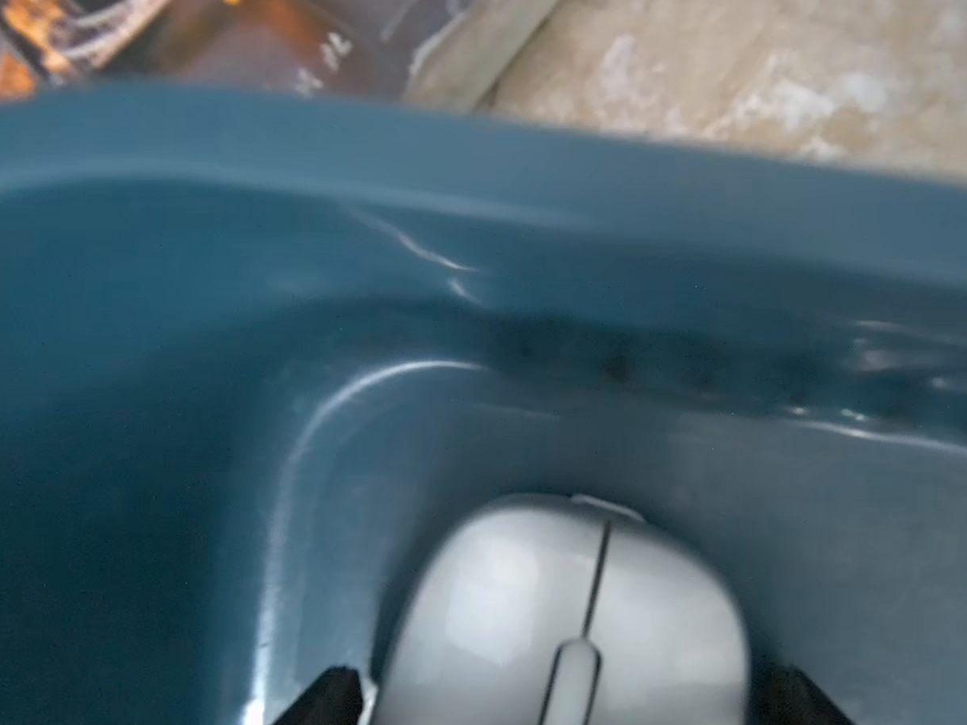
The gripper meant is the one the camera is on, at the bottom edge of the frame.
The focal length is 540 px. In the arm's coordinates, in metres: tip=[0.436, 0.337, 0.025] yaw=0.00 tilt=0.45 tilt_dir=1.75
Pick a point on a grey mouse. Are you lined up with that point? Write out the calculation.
Grey mouse: at (553, 671)
Spot straight below the gripper: (567, 705)
Gap right in the image ≈ -0.001 m
Gap up in the image ≈ 0.014 m
Image right, in the arm's axes = (cos(yaw), sin(yaw)) = (cos(0.00), sin(0.00)) = (1.000, 0.000)
Image up, in the arm's axes = (-sin(yaw), cos(yaw)) = (0.000, 1.000)
Move = gap right × image right + gap up × image up = -0.001 × (1.000, 0.000) + 0.014 × (0.000, 1.000) = (-0.001, 0.014) m
New position = tip + move = (0.436, 0.337) + (-0.001, 0.014) = (0.435, 0.351) m
Length of the move = √((-0.001)² + 0.014²) = 0.014 m
Lined up (within 0.02 m)? 0.014 < 0.02, so yes
